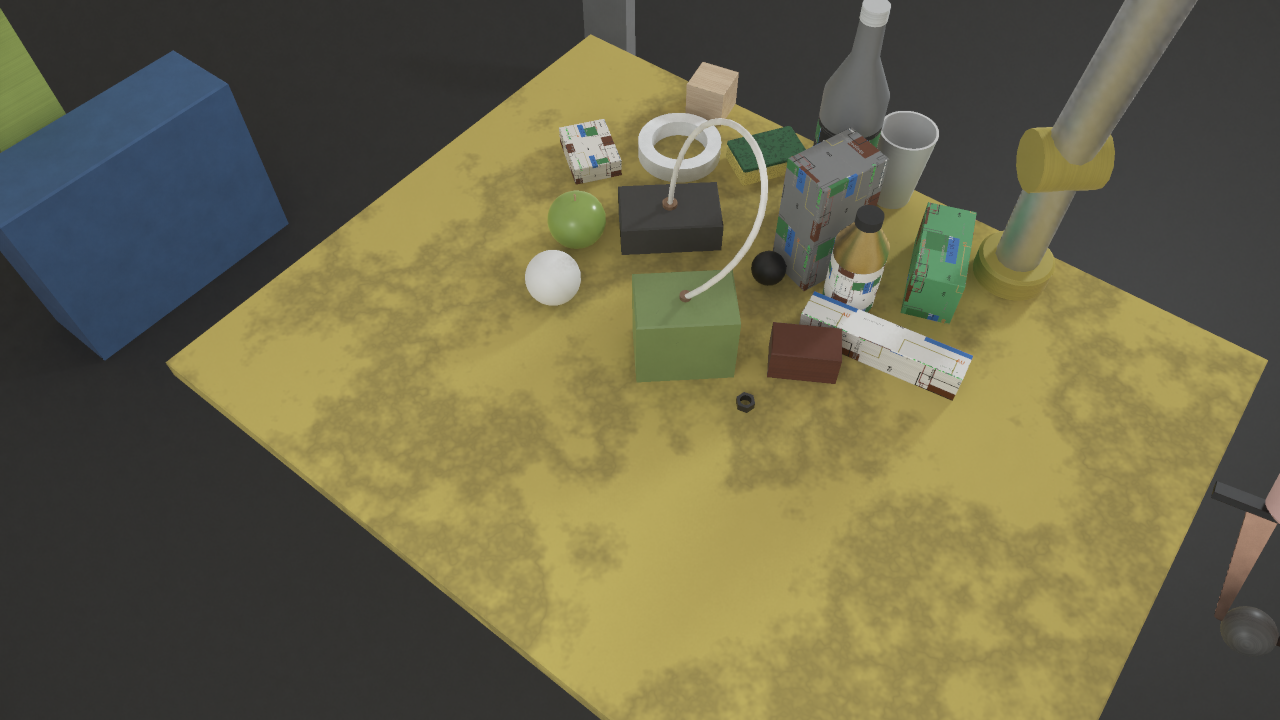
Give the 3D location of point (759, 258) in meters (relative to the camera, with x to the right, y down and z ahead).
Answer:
(0.145, -0.123, 1.153)

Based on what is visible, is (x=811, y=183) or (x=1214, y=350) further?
(x=1214, y=350)

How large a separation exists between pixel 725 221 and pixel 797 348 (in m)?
0.253

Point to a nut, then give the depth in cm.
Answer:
[743,406], 106.2 cm

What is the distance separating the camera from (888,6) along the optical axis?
101.0cm

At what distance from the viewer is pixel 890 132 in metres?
1.217

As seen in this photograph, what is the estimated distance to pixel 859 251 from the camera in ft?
3.438

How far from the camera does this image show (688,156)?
1.313 metres

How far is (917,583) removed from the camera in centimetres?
95.2

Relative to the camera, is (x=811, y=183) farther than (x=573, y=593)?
Yes

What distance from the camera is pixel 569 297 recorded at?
3.715 ft

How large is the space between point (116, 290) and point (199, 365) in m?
1.093

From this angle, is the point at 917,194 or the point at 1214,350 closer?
the point at 1214,350

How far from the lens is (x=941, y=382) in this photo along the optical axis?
3.490 feet

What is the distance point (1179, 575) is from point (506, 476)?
1.418 m

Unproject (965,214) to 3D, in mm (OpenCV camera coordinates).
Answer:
(393, -176, 1151)

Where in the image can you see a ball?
(552, 277)

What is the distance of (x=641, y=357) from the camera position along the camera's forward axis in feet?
3.452

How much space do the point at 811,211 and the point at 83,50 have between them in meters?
2.530
